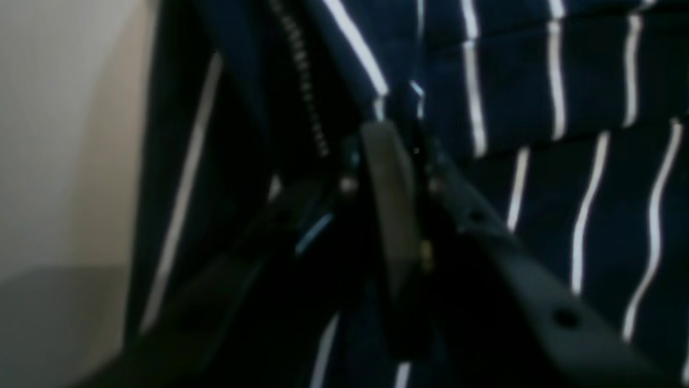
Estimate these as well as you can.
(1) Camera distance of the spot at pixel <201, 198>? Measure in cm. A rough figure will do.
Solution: 13cm
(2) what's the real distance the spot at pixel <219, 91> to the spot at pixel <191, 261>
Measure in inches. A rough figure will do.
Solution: 2in
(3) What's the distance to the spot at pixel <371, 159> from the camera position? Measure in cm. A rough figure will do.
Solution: 10cm
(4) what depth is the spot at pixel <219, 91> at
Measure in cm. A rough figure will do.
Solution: 13cm
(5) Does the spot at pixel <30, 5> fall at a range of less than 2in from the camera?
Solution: No
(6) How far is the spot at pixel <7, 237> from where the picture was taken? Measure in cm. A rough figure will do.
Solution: 13cm
